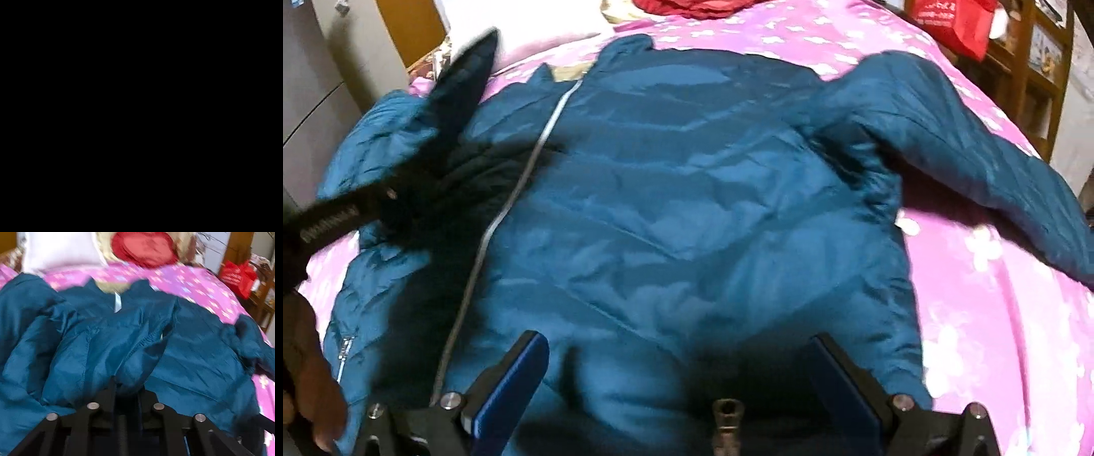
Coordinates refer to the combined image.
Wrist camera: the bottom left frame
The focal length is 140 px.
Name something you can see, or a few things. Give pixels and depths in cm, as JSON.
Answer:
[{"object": "white pillow", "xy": [61, 248], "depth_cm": 43.0}]

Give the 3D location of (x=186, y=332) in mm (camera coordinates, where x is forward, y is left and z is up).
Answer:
(265, -100, 23)

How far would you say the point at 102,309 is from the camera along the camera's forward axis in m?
0.268

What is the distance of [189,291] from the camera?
0.498 metres

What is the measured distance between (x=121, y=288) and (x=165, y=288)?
190mm

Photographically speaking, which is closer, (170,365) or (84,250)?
(170,365)

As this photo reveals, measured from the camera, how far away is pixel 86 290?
0.294 m

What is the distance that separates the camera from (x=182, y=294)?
455mm

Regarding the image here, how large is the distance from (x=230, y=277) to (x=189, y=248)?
0.522 m

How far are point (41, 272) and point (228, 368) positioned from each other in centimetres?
71.4

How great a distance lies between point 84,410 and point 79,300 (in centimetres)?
26.0

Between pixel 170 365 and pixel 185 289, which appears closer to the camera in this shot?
pixel 170 365

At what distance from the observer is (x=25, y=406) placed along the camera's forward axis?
11.1cm

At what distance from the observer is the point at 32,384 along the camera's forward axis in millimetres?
125

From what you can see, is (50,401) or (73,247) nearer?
(50,401)

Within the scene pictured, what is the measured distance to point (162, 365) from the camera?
0.202 m

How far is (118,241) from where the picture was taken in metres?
0.668

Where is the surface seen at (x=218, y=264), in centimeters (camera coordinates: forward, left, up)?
(97.3, -80.0, 75.9)
